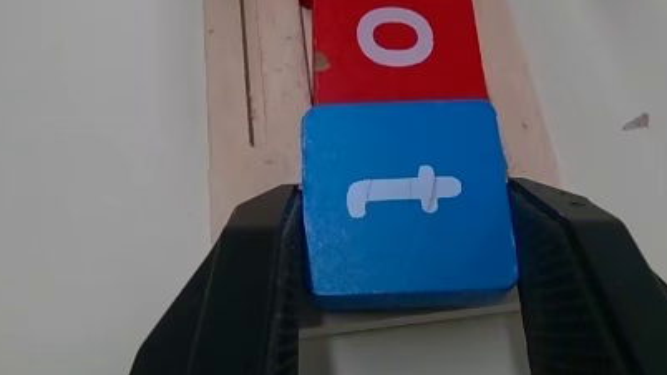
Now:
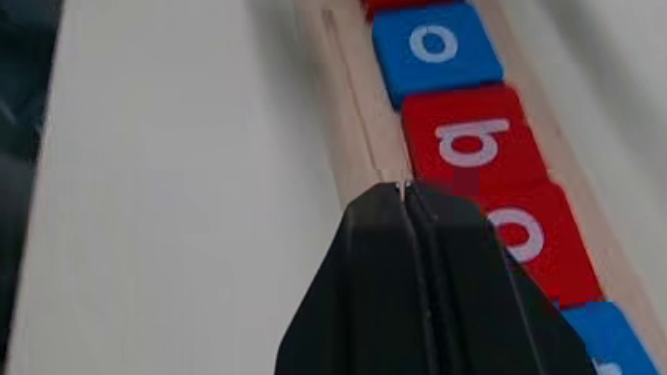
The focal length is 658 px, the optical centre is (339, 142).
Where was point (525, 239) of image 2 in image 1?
[412, 42]
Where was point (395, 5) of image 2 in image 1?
out of view
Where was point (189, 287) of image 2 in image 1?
[10, 62]
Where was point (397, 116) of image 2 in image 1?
out of view
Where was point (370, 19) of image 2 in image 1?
out of view
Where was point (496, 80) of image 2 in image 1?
out of view
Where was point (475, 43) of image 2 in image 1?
out of view
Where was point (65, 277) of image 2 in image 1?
out of view
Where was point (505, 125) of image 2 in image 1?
out of view
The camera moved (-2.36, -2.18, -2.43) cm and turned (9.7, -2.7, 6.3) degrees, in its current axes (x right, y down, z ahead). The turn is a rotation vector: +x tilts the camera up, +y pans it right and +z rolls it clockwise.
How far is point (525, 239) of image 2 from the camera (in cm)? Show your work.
In image 1: (412, 42)
Lens distortion: small
Without the rotation = (412, 42) rotated by (-9.7, 2.7, -6.3) degrees = (437, 145)
Disparity in y = 145 - 239 = -94 px
Pixels from centre = 145 - 142 = 3 px
Depth = (focal length · move down - pixels from centre · move ahead) / disparity = (658 · (-2.18) - 3 · (-2.43)) / (-94) = (-1434.44 - (-7.29)) / (-94) = -1427.15 / (-94) = 15.2 cm
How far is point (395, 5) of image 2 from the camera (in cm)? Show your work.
In image 1: out of view, so can't triangulate
Estimated depth ≈ 19.6 cm
